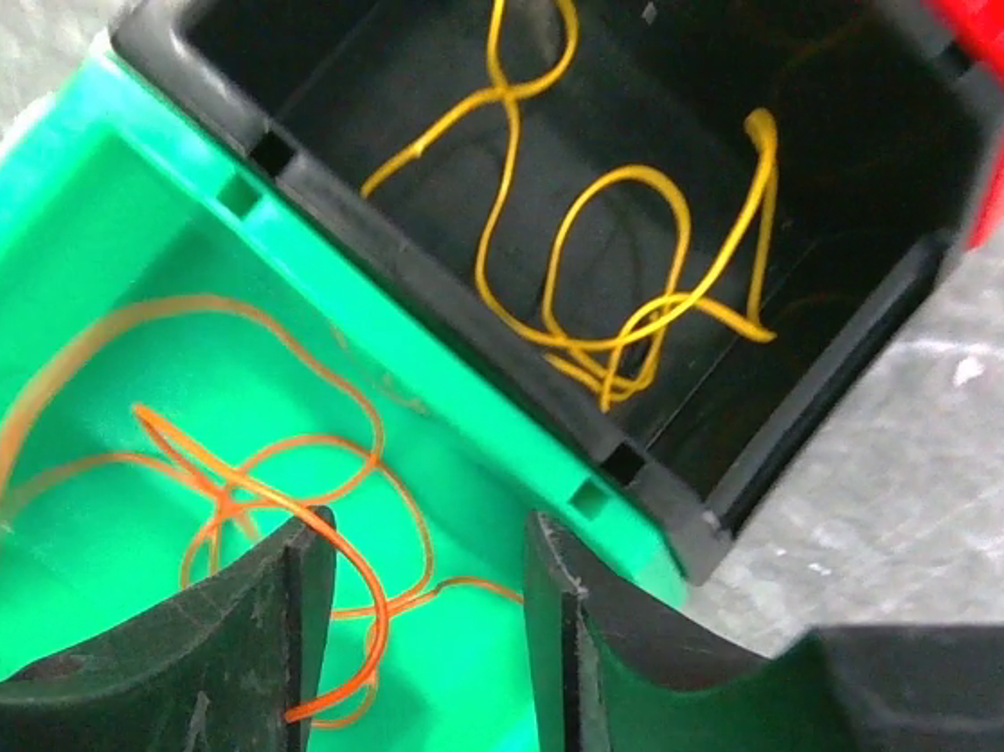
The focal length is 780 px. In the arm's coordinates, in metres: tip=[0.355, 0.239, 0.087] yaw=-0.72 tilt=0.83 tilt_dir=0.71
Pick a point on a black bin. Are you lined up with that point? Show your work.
Black bin: pixel (313, 81)
Spot straight below the gripper: (401, 478)
Error right in the image ≈ -0.024 m
Error up in the image ≈ 0.111 m
Image right, in the arm's axes = (cos(yaw), sin(yaw)) = (cos(-0.72), sin(-0.72)) = (0.752, -0.659)
Image up, in the arm's axes = (-sin(yaw), cos(yaw)) = (0.659, 0.752)
Move = error right × image right + error up × image up = -0.024 × (0.752, -0.659) + 0.111 × (0.659, 0.752) = (0.055, 0.099) m
New position = tip + move = (0.355, 0.239) + (0.055, 0.099) = (0.410, 0.338) m
Length of the move = √(0.055² + 0.099²) = 0.113 m
Lined up (within 0.02 m)? 0.113 ≥ 0.02, so no
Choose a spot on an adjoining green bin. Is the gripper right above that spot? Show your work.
Adjoining green bin: pixel (117, 214)
Spot straight below the gripper: (401, 478)
Error right in the image ≈ -0.064 m
Error up in the image ≈ 0.064 m
Image right, in the arm's axes = (cos(yaw), sin(yaw)) = (cos(-0.72), sin(-0.72)) = (0.752, -0.659)
Image up, in the arm's axes = (-sin(yaw), cos(yaw)) = (0.659, 0.752)
Move = error right × image right + error up × image up = -0.064 × (0.752, -0.659) + 0.064 × (0.659, 0.752) = (-0.006, 0.090) m
New position = tip + move = (0.355, 0.239) + (-0.006, 0.090) = (0.349, 0.329) m
Length of the move = √((-0.006)² + 0.090²) = 0.090 m
Lined up (within 0.02 m)? 0.090 ≥ 0.02, so no
